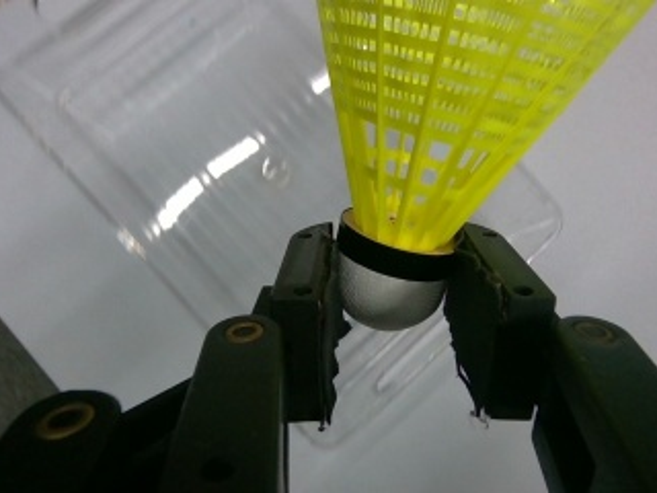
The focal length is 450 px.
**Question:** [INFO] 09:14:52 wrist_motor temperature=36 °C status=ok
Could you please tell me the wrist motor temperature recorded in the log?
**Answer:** 36 °C

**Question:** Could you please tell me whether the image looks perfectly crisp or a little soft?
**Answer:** A little soft

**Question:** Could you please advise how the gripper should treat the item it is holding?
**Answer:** Keep a gentle, steady hold on the rounded base so the thin skirt isn't bent.

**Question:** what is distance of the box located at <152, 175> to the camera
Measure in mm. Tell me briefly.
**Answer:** From the lens, the box located at <152, 175> is about 279 mm away.

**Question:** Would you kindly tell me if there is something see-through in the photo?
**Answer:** Yes, there is.

